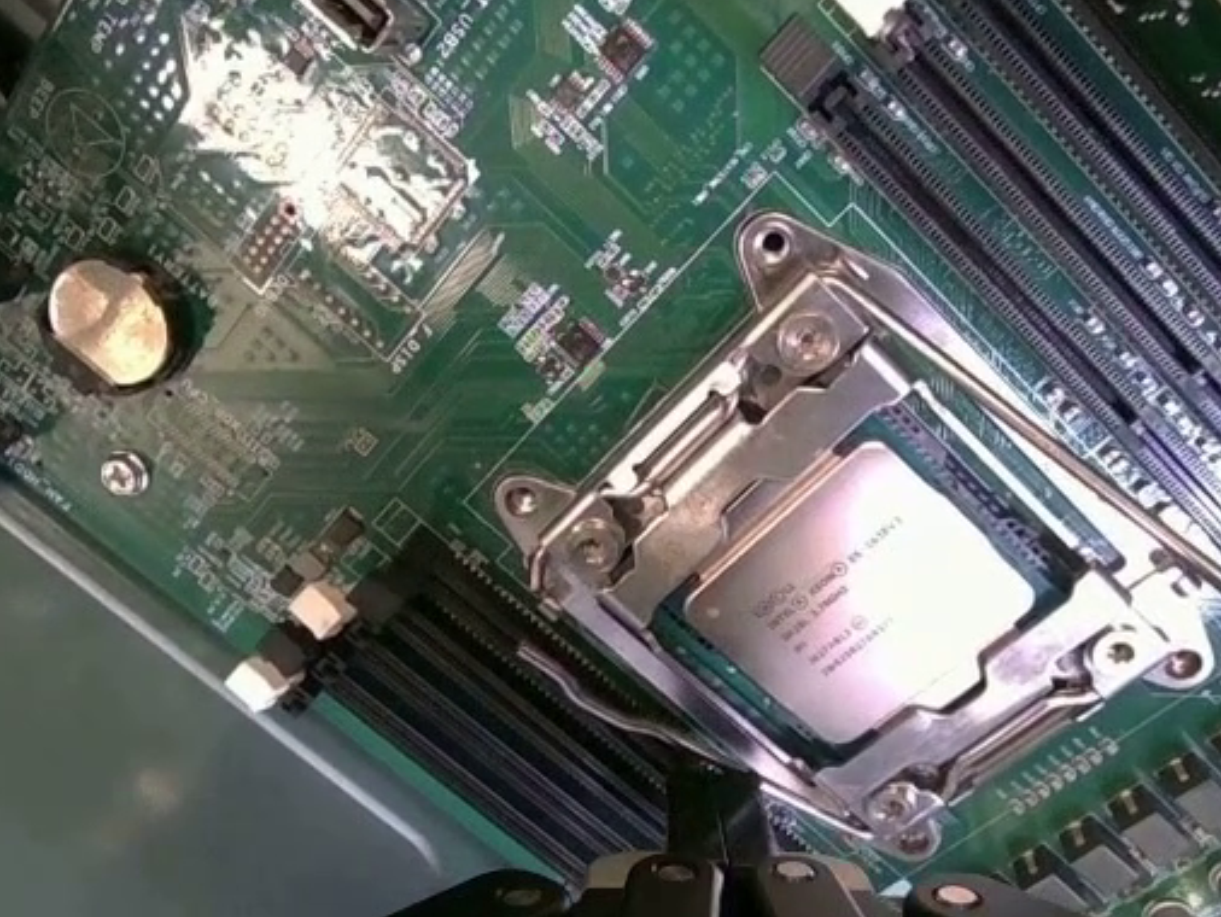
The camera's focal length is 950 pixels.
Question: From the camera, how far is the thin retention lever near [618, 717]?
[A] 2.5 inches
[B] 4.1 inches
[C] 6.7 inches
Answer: [C]

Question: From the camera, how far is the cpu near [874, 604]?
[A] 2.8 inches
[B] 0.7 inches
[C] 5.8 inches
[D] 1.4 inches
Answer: [C]

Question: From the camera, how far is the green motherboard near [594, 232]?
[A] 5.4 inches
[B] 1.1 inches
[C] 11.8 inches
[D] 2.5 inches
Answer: [A]

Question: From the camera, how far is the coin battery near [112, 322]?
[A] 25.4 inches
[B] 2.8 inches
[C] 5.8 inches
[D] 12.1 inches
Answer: [C]

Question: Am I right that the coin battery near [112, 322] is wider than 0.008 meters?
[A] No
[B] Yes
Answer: [B]

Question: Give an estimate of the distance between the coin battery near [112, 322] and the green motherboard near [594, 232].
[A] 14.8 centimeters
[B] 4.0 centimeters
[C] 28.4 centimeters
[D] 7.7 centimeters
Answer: [D]

